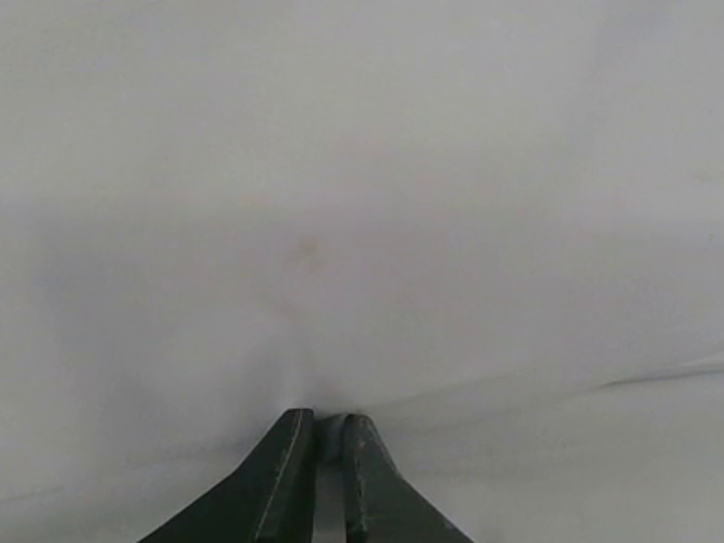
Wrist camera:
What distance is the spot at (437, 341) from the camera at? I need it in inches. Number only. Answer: 5.9
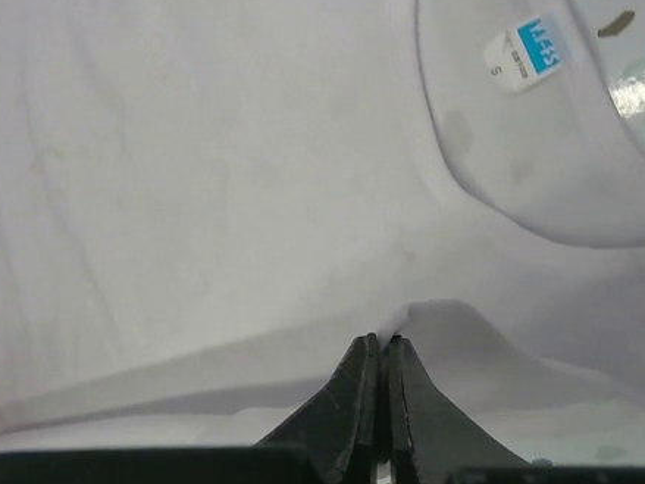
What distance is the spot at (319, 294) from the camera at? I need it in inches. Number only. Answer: 12.4
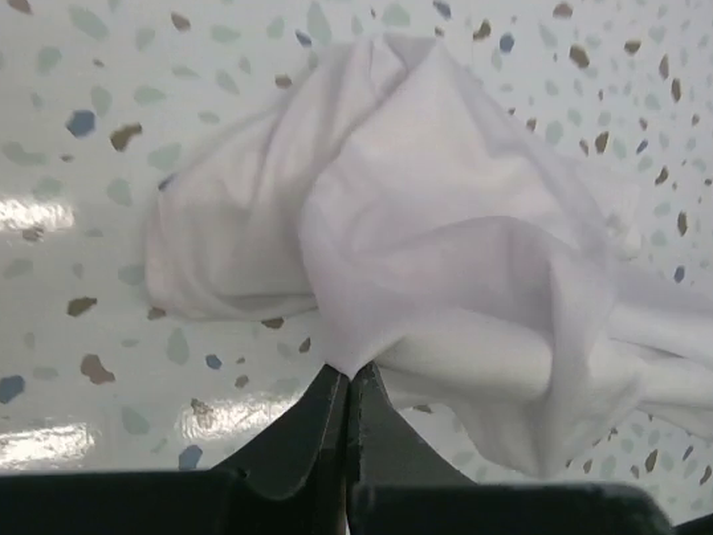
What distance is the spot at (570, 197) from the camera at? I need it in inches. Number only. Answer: 13.3
